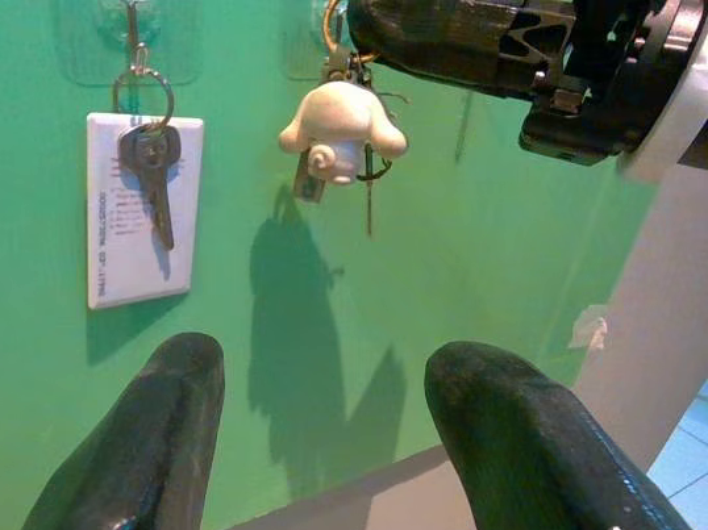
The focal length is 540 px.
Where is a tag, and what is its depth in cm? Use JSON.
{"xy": [130, 266], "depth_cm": 23.6}
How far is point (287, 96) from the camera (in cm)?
23.8
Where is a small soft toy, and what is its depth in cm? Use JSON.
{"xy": [341, 117], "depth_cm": 20.0}
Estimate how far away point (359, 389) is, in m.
0.37
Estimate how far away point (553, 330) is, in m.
0.46
